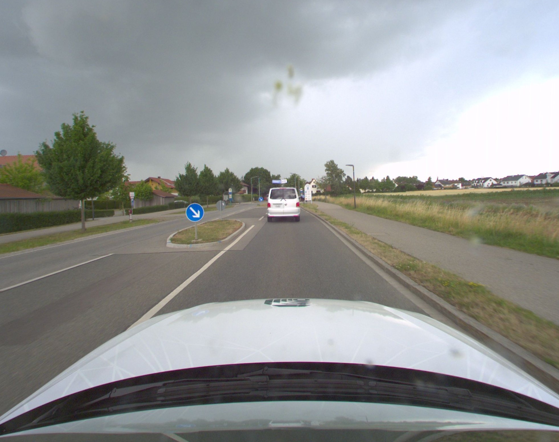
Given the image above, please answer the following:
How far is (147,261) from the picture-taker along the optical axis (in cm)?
699

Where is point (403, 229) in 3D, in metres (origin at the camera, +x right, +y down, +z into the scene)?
(4.97, 0.33, 11.09)

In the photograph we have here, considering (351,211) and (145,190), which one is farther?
(145,190)

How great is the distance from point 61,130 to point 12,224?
25.2 feet

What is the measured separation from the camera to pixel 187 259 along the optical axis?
6.91 metres

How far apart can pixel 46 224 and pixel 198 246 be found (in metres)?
20.4

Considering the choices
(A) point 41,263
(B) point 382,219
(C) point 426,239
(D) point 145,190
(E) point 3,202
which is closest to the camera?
(A) point 41,263

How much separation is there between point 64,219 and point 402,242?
87.2 feet

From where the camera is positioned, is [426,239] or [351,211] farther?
[351,211]

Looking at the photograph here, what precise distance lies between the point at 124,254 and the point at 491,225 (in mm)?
11327

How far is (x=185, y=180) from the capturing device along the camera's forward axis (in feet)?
118

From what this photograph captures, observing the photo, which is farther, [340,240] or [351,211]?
[351,211]

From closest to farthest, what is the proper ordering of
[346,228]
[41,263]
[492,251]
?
1. [492,251]
2. [41,263]
3. [346,228]

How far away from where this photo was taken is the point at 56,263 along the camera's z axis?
748 centimetres

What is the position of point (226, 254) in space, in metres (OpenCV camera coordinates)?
(-1.36, 0.84, 7.32)

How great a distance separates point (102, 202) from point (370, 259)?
71.9m

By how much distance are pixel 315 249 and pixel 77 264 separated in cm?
600

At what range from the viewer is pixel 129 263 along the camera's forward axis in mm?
6764

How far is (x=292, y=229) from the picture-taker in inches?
488

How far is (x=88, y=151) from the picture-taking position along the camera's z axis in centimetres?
1721

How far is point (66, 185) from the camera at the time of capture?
1653 cm

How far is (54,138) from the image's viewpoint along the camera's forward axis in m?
16.1

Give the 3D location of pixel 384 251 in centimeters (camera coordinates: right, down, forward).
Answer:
(255, 71, 677)
